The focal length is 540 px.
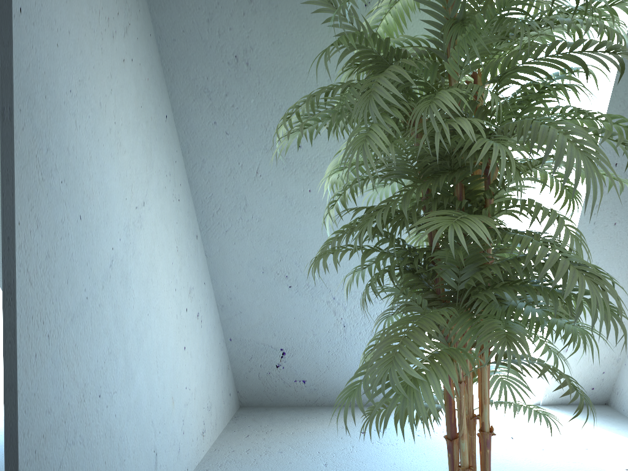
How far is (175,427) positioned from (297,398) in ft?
4.06

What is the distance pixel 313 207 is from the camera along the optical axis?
2.53m

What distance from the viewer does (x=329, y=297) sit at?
2851 millimetres

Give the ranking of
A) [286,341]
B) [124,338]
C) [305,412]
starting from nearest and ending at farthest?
[124,338]
[286,341]
[305,412]

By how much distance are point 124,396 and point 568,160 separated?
4.77 ft

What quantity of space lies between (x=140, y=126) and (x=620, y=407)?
2953 millimetres

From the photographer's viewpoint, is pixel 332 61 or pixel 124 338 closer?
pixel 124 338

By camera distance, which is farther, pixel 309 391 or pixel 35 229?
pixel 309 391

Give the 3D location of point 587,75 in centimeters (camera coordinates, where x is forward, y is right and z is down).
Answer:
(133, 67, -39)

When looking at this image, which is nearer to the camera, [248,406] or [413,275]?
[413,275]

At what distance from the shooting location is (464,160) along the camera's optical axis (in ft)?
4.33

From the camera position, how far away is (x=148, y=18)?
2.04 m

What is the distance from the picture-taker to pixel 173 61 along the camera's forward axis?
7.09ft

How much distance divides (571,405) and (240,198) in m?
2.33

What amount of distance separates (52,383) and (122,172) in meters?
0.72

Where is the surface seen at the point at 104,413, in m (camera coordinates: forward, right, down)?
(1.60, -0.62, 0.52)

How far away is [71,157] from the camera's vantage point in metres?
1.45

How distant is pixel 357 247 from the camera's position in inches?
58.1

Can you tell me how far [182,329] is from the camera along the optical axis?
234 cm

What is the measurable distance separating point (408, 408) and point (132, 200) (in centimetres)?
121

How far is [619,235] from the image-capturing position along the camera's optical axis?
255 centimetres

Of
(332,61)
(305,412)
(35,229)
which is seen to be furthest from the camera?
(305,412)

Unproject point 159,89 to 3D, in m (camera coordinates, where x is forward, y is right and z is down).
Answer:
(2.15, -0.61, -0.57)
